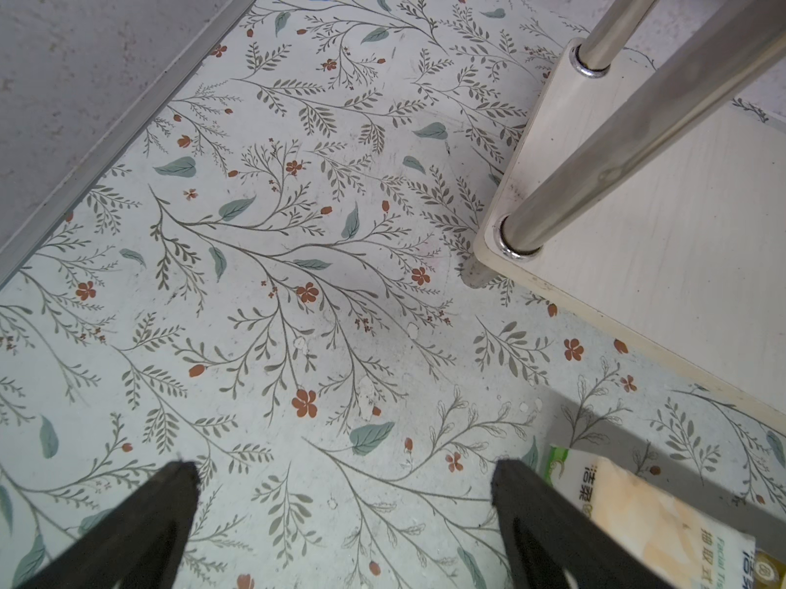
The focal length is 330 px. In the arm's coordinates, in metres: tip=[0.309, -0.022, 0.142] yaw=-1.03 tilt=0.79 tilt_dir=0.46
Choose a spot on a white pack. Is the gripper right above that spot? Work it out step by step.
White pack: at (645, 509)
Going straight down, the gripper lands at: (338, 436)
Gap right in the picture ≈ 0.159 m
Gap up in the picture ≈ -0.031 m
Picture right, in the arm's axes = (cos(yaw), sin(yaw)) = (cos(-1.03), sin(-1.03)) = (0.515, -0.857)
Picture up, in the arm's axes = (-sin(yaw), cos(yaw)) = (0.857, 0.515)
Move = gap right * picture right + gap up * picture up = 0.159 * (0.515, -0.857) + (-0.031) * (0.857, 0.515) = (0.055, -0.152) m
Goal = tip + move = (0.309, -0.022) + (0.055, -0.152) = (0.364, -0.174) m
Length of the move = sqrt(0.055^2 + (-0.152)^2) = 0.162 m
Lined up (within 0.02 m)? 0.162 >= 0.02, so no
